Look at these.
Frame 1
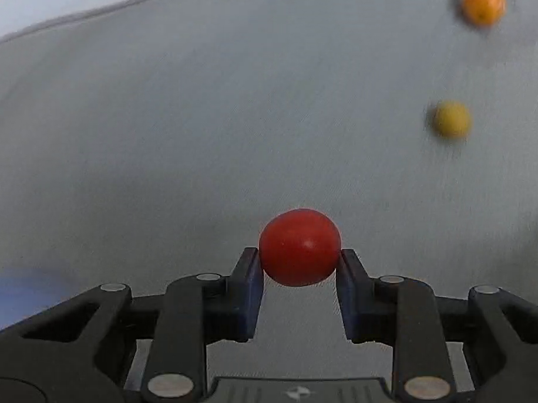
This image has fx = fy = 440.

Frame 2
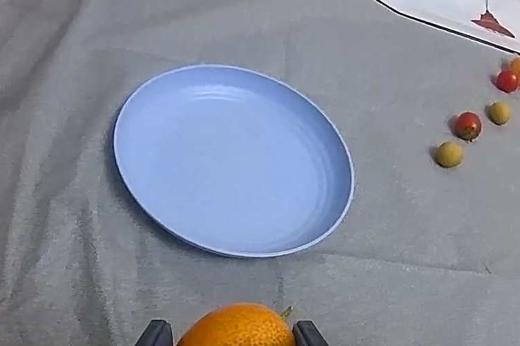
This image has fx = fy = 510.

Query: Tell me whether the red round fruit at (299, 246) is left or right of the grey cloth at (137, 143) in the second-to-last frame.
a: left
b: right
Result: b: right
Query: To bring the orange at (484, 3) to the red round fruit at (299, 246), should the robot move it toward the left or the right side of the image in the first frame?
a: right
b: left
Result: b: left
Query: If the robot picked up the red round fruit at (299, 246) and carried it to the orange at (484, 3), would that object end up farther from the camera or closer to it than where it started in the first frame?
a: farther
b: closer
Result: a: farther
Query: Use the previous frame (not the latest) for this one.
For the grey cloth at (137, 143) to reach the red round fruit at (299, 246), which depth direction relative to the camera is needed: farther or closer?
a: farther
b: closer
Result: b: closer
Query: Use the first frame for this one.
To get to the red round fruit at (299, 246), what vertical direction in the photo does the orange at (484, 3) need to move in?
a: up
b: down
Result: b: down
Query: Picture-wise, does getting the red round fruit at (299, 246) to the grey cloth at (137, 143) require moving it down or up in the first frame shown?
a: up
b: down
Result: a: up
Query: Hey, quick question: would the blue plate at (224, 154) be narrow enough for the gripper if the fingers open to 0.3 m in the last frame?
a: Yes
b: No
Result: a: Yes
